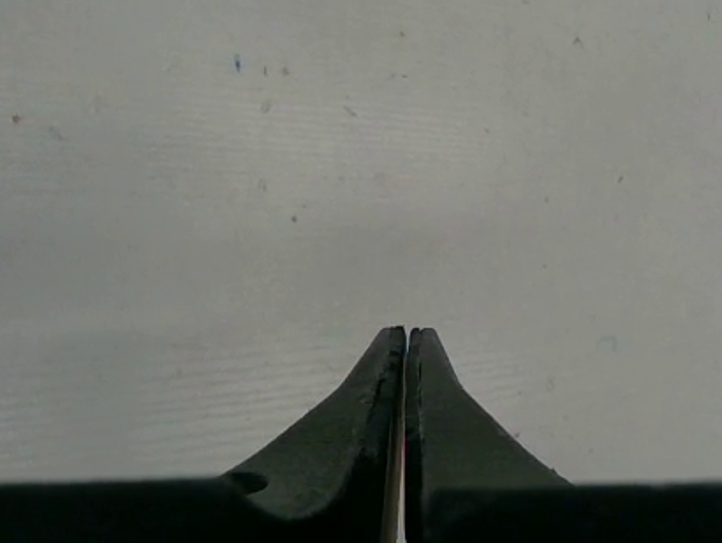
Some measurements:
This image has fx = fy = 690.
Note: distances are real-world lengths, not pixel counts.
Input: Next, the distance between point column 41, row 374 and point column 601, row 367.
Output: 0.241 m.
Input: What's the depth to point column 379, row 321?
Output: 0.294 m.
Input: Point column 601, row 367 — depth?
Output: 0.332 m.
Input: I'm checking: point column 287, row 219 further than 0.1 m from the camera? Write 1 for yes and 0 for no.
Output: 1
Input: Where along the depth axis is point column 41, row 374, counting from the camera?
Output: 0.258 m.
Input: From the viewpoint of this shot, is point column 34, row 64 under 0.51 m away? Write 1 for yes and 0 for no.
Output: 1
